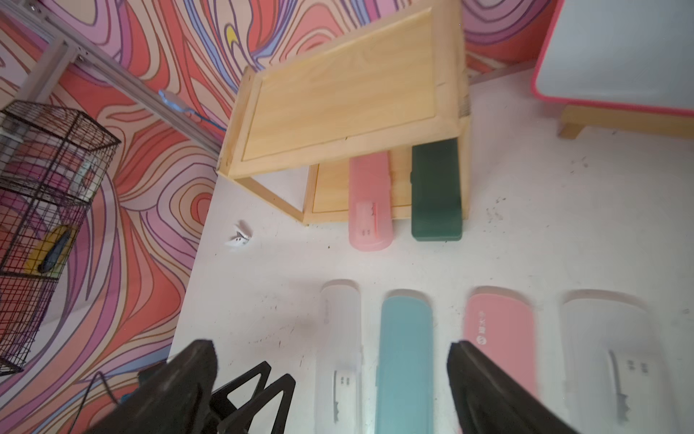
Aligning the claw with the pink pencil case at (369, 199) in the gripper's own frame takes 0.058 metres to the right and 0.079 metres down.
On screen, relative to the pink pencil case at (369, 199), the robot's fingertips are lower.
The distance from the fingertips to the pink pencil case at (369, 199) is 0.352 metres.
